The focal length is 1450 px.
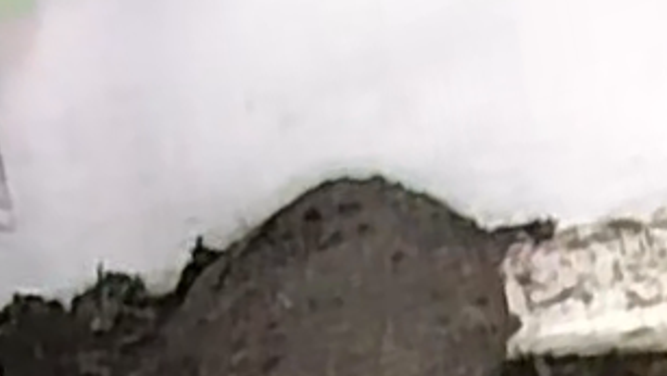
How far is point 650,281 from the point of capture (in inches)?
37.57

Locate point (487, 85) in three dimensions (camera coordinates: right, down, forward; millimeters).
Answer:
(111, -74, 1045)

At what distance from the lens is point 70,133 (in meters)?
0.91

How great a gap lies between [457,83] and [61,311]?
32.0cm

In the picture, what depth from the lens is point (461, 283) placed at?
88.6 centimetres

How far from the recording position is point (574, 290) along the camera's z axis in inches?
37.59

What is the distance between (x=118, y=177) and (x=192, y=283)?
85 mm

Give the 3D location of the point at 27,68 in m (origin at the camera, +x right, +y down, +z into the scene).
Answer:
(-0.180, -0.070, 0.878)

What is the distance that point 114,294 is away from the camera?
0.99m

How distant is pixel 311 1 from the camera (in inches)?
50.53

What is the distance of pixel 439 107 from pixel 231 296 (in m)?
0.23

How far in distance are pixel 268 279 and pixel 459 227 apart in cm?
12.6

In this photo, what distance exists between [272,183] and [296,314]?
0.12 meters

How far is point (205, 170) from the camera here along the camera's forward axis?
3.144 feet

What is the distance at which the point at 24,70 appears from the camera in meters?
0.88

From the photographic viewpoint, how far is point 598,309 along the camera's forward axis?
3.082 feet

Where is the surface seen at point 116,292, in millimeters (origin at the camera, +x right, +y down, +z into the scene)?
(-147, 71, 997)
